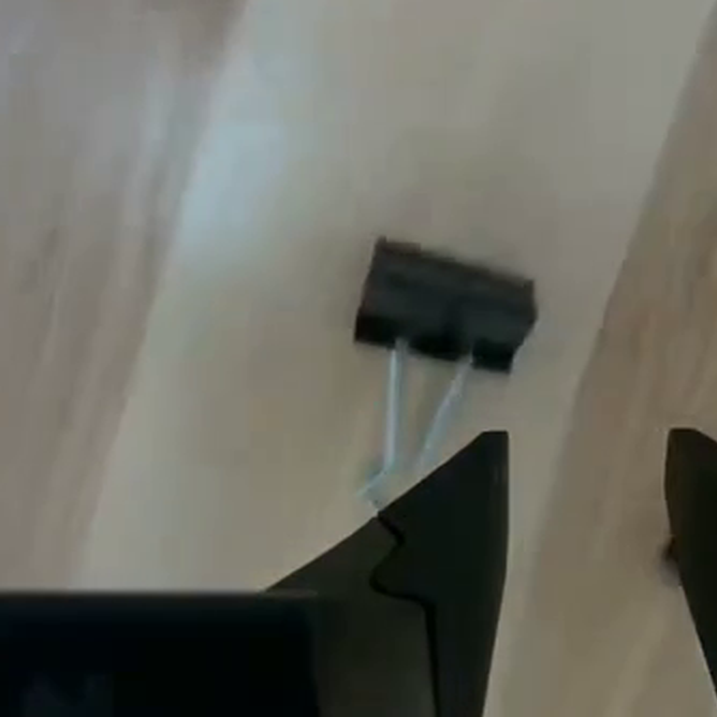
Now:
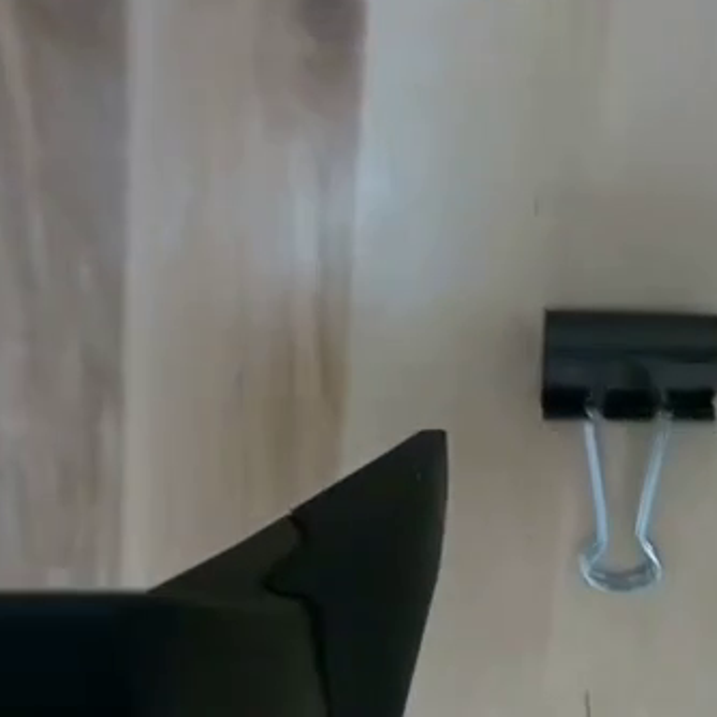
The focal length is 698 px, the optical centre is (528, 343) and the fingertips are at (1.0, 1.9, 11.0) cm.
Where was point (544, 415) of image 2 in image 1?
[354, 336]
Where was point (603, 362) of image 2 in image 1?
[427, 302]
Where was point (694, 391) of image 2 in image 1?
[498, 344]
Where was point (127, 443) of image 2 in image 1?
out of view
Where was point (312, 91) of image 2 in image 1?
out of view
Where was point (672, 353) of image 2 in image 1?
[492, 305]
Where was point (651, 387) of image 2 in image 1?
[460, 332]
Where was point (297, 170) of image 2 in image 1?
[161, 49]
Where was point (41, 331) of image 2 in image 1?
out of view
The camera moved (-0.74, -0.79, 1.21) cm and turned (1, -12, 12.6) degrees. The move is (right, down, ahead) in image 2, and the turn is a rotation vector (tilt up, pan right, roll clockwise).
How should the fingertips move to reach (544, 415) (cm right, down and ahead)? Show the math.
Same point in image 1: (354, 336)
Lens distortion: small
Without the rotation = (354, 336) rotated by (-1, 12, -12.6) degrees = (506, 369)
Disparity in y = 369 - 415 = -46 px
Pixels from centre = 369 - 343 = 26 px
Depth = (focal length * move down - pixels from centre * move ahead) / disparity = (698 * (-0.79) - 26 * 1.21) / (-46) = (-551.42 - 31.46) / (-46) = -582.88 / (-46) = 12.7 cm
Right of the camera = (x - centre x) * depth / focal length = (544 - 528) * 12.7 / 698 = 0.3 cm
Down from the camera = (y - centre y) * depth / focal length = (415 - 343) * 12.7 / 698 = 1.3 cm
Offset = (right, down, depth) - fingertips = (0.3, 1.3, 12.7) - (1.0, 1.9, 11.0) = (-0.7, -0.6, 1.7) cm
Would closing now pinch that exact spot? no
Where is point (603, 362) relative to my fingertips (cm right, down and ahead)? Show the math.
Same point in image 1: (427, 302)
Lens distortion: small
Without the rotation = (427, 302) rotated by (-1, 12, -12.6) degrees = (568, 321)
Disparity in y = 321 - 362 = -41 px
Pixels from centre = 321 - 343 = -22 px
Depth = (focal length * move down - pixels from centre * move ahead) / disparity = (698 * (-0.79) - (-22) * 1.21) / (-41) = (-551.42 - (-26.62)) / (-41) = -524.8 / (-41) = 12.8 cm
Right of the camera = (x - centre x) * depth / focal length = (603 - 528) * 12.8 / 698 = 1.4 cm
Down from the camera = (y - centre y) * depth / focal length = (362 - 343) * 12.8 / 698 = 0.3 cm
Offset = (right, down, depth) - fingertips = (1.4, 0.3, 12.8) - (1.0, 1.9, 11.0) = (0.4, -1.6, 1.8) cm
Would closing now pinch that exact spot? no
